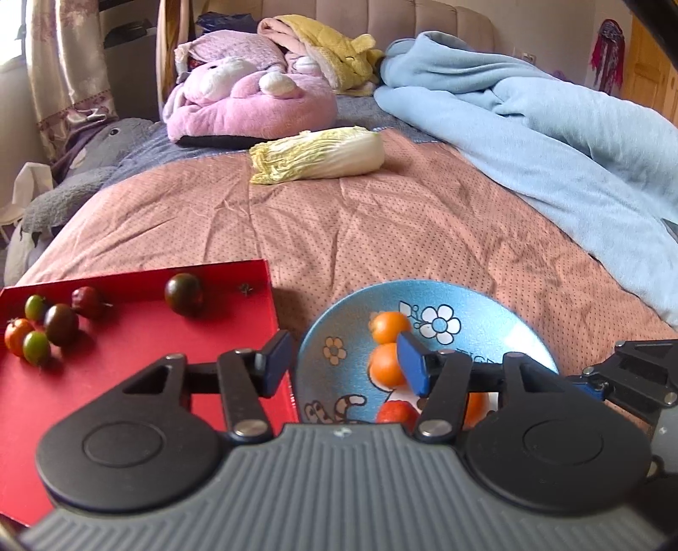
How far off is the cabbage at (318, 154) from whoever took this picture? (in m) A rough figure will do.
0.45m.
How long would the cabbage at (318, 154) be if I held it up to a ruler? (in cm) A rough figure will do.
21cm.
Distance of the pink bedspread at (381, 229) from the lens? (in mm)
371mm.
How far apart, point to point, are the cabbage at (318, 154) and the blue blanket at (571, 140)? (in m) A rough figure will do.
0.46m.
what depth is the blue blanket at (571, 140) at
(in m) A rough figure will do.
0.43m.
